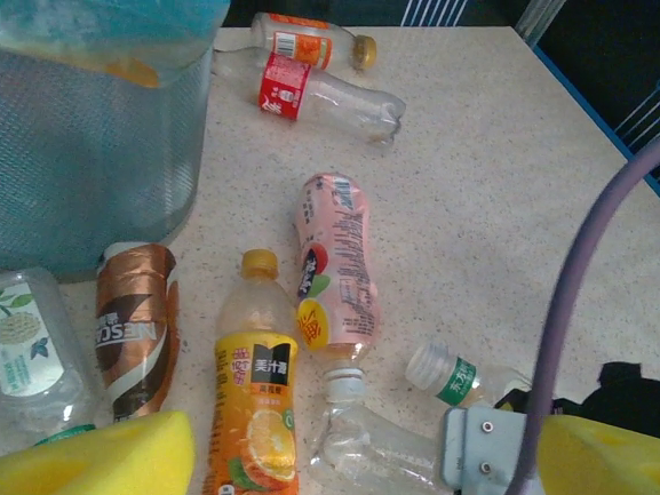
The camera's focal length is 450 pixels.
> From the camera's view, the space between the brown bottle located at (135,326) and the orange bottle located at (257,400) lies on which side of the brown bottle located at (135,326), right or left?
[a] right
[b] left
[a]
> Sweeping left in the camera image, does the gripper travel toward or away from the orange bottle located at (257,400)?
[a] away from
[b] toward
[b]
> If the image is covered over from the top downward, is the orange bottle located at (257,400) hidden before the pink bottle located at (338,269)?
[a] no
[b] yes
[a]
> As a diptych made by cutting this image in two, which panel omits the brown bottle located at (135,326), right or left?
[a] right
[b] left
[a]
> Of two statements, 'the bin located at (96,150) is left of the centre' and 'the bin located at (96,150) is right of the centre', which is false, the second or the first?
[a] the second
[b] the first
[a]
